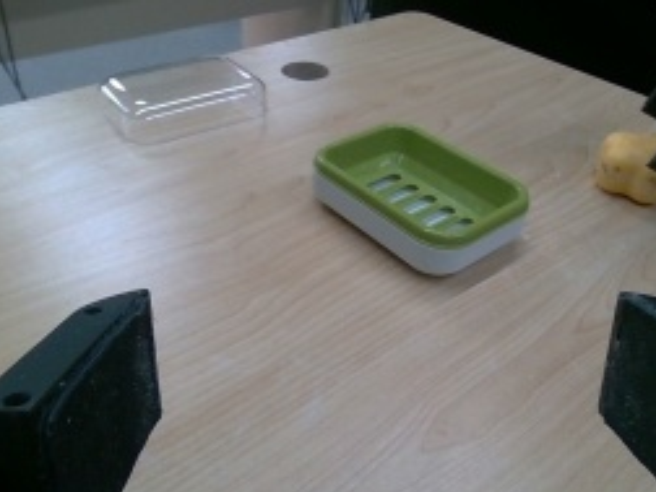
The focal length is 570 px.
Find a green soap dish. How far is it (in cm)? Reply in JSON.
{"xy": [425, 199], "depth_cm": 39.6}
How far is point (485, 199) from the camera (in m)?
0.380
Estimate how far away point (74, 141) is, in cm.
45.8
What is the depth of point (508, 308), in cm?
33.3
